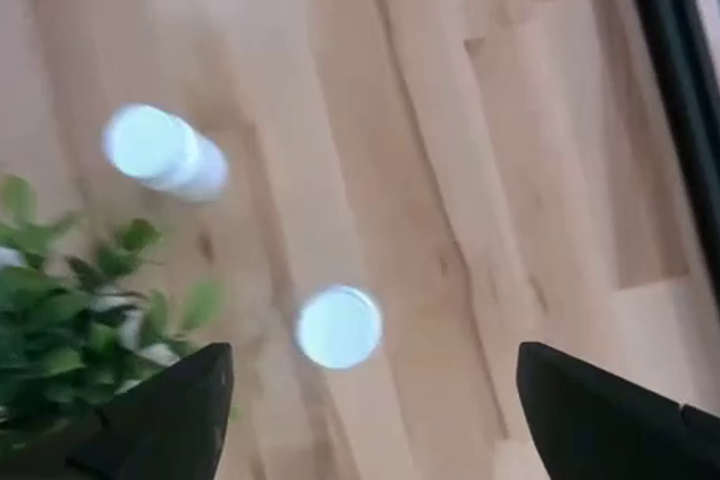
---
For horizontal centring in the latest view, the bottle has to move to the right.
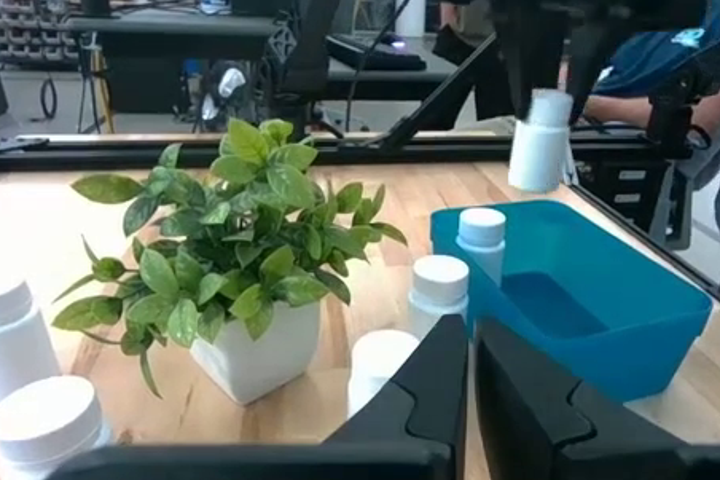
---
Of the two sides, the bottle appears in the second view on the left.
